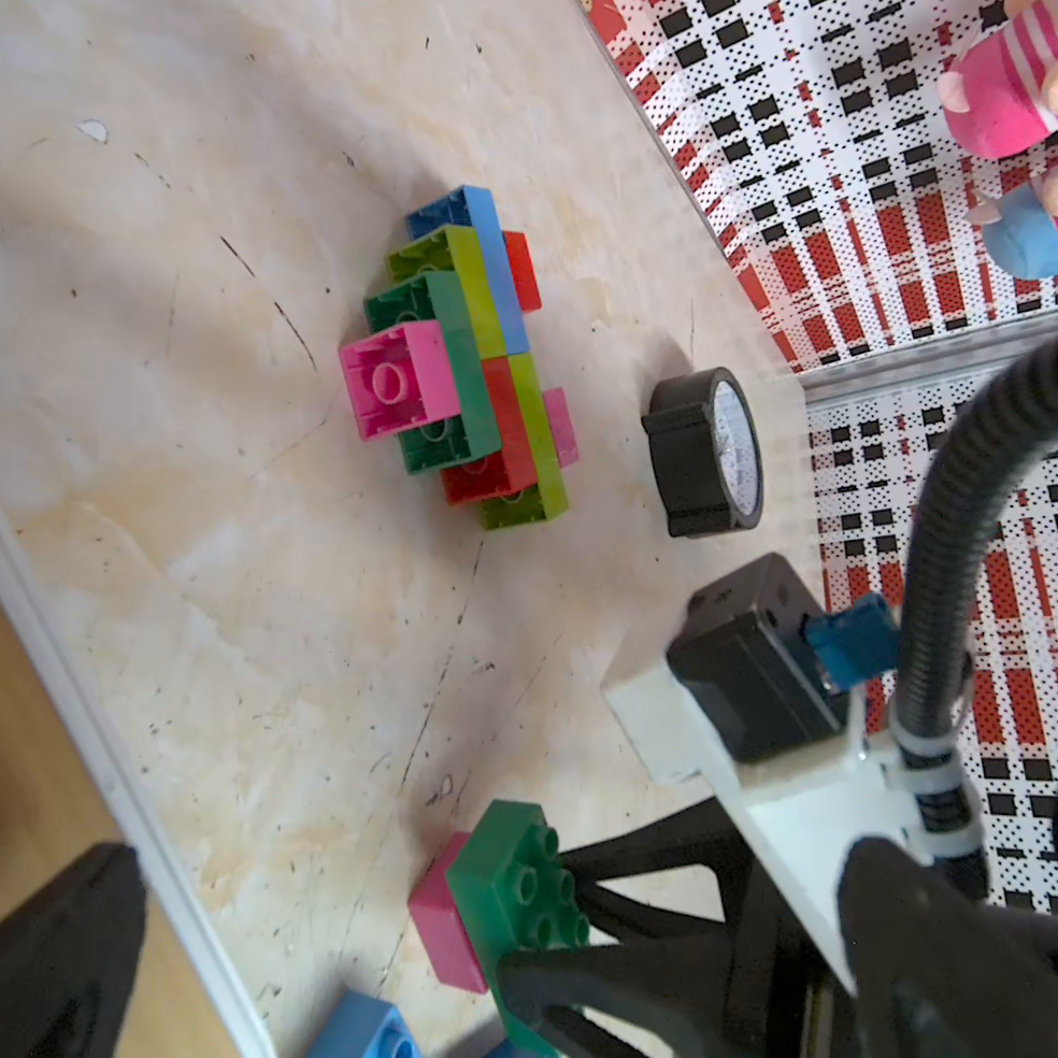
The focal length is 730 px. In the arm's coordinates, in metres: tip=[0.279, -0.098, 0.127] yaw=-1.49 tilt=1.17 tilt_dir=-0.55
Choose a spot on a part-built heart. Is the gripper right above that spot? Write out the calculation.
Part-built heart: pixel (467, 366)
Spot straight below the gripper: (56, 835)
Offset right in the picture ≈ 0.099 m
Offset up in the picture ≈ 0.139 m
Picture right, in the arm's axes = (cos(yaw), sin(yaw)) = (cos(-1.49), sin(-1.49)) = (0.081, -0.997)
Picture up, in the arm's axes = (-sin(yaw), cos(yaw)) = (0.997, 0.081)
Move = offset right × picture right + offset up × picture up = 0.099 × (0.081, -0.997) + 0.139 × (0.997, 0.081) = (0.147, -0.087) m
Goal = tip + move = (0.279, -0.098) + (0.147, -0.087) = (0.426, -0.185) m
Length of the move = √(0.147² + (-0.087)²) = 0.171 m
Lined up (within 0.02 m)? 0.171 ≥ 0.02, so no
